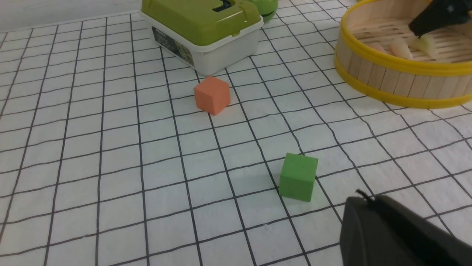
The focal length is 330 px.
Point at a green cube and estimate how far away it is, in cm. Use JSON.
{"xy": [299, 168], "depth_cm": 34.4}
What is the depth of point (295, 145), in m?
0.416
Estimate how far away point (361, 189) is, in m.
0.363
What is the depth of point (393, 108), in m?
0.458
